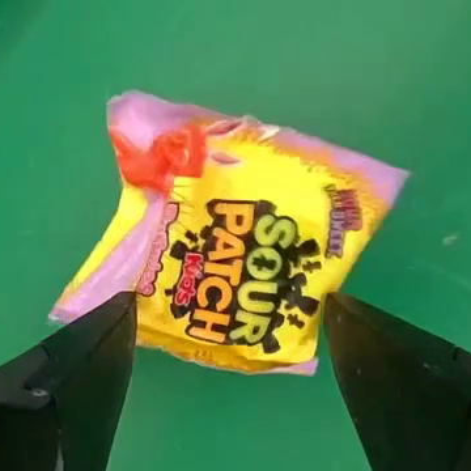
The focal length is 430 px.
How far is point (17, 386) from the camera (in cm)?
6.2
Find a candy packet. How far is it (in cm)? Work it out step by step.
Location: (254, 203)
Edges: (192, 360), (262, 123)
Size in the image = √((262 − 192)² + (360 − 123)²) = 247 px
Physical size ≈ 6.3 cm
Distance = focal length × physical size / size in the image = 430 × 6.3 / 247 = 11.0 cm
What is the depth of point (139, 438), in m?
0.132
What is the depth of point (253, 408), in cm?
12.9
